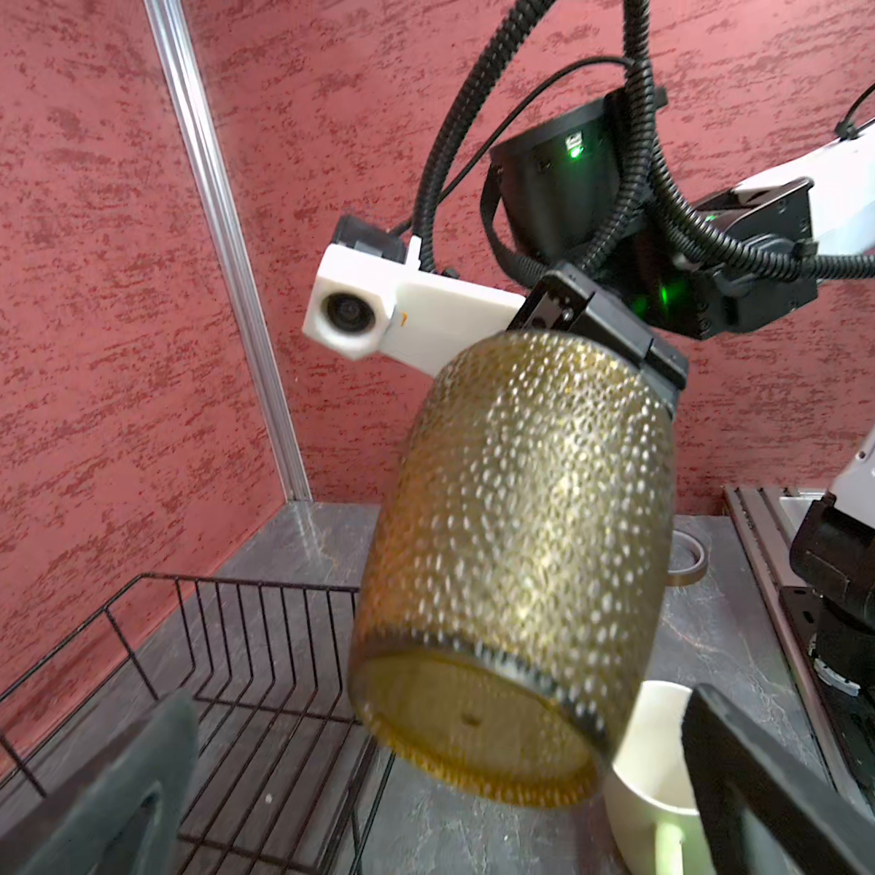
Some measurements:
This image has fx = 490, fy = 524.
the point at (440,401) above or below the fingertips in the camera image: Above.
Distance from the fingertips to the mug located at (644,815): 10.4 inches.
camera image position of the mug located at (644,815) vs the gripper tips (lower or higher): Lower.
